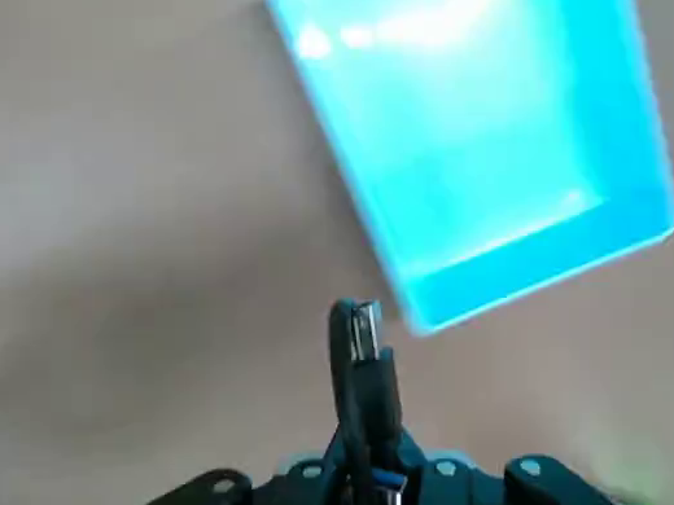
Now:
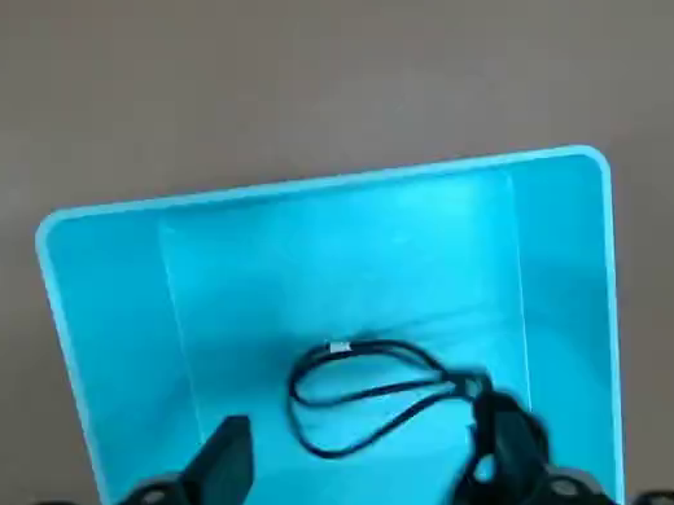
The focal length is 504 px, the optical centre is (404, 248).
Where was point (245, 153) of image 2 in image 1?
out of view
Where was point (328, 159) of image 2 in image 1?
out of view
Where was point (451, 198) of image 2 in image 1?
out of view
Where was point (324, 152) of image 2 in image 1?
out of view
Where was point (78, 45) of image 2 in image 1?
out of view
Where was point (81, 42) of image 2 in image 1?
out of view
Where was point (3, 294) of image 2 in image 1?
[210, 66]
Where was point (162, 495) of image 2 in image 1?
on the gripper
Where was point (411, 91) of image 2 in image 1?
out of view
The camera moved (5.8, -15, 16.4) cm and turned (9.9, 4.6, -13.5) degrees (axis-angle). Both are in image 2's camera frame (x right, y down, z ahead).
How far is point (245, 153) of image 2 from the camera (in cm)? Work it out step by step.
Same point in image 1: out of view, so can't triangulate
Estimated depth ≈ 28.9 cm
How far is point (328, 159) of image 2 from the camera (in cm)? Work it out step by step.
Same point in image 1: out of view, so can't triangulate
Estimated depth ≈ 29.6 cm
